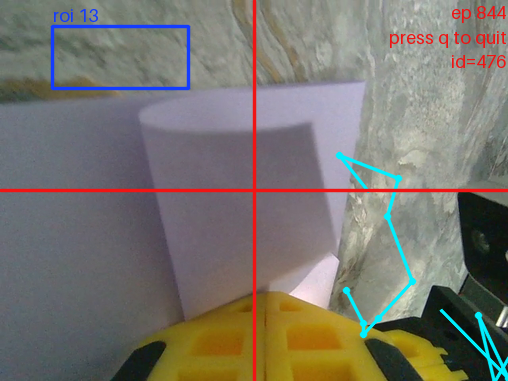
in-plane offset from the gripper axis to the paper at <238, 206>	left: 0.2 in / up: 1.4 in
